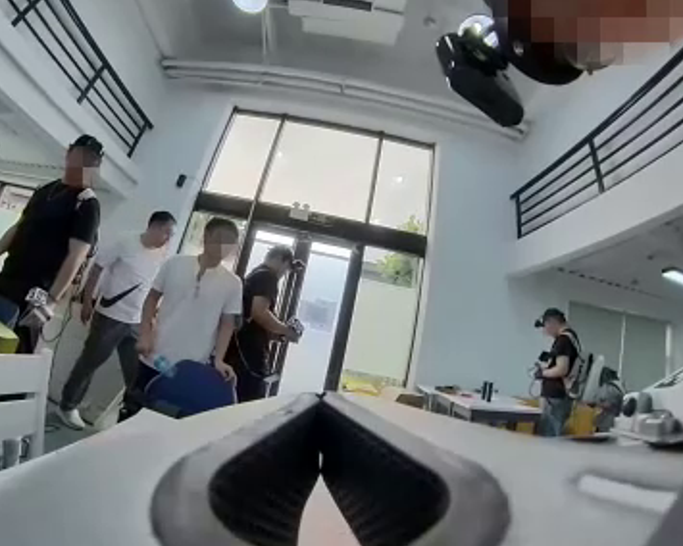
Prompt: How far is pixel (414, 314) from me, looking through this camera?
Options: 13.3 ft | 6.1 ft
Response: 13.3 ft

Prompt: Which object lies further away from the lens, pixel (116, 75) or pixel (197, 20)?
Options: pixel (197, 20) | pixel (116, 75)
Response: pixel (197, 20)

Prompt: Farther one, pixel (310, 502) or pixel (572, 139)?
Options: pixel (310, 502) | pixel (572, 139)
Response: pixel (572, 139)

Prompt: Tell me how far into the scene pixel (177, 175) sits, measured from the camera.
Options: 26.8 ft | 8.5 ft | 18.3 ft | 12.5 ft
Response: 12.5 ft

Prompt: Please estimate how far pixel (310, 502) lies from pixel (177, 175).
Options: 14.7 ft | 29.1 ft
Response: 14.7 ft

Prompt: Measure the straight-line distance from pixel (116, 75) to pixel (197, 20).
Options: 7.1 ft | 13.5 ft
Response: 7.1 ft

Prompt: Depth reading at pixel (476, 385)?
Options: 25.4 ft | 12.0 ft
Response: 12.0 ft

